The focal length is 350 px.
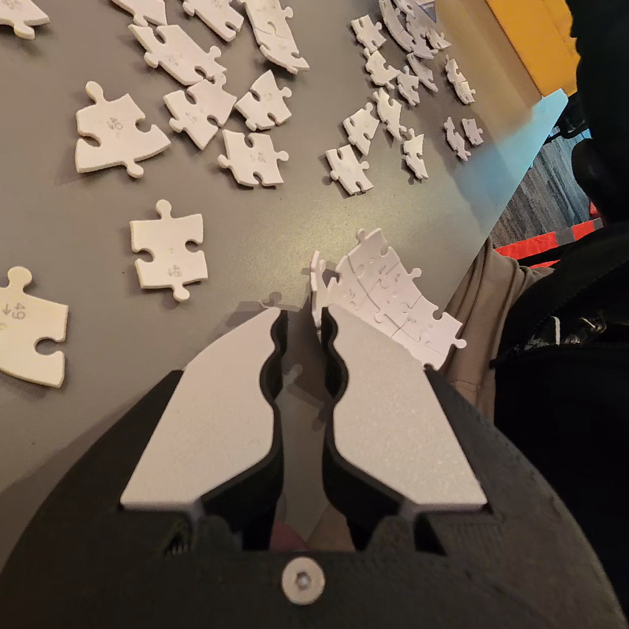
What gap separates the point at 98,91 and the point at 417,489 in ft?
0.554

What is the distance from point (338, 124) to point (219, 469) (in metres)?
0.227

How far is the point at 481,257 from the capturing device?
37.4cm

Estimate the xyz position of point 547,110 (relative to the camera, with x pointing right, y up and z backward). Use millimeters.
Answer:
(378, 326, -608)

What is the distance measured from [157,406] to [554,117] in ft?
2.587

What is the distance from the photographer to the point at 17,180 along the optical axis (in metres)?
0.113

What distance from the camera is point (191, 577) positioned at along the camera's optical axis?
46 mm

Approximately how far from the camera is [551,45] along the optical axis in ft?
1.821

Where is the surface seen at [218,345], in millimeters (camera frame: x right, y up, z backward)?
(-29, -10, -103)

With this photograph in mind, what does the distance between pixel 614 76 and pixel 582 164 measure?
0.253 feet

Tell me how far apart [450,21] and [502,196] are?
21.7 cm

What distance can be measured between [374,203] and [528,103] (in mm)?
480

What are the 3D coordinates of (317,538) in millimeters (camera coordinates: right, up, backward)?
(1, -96, -141)

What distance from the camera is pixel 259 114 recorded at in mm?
187

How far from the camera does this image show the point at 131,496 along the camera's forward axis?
6.0cm

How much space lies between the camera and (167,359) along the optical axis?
0.407 feet

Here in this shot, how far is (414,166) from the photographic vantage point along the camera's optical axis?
0.891ft

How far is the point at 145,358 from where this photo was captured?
12.0 cm
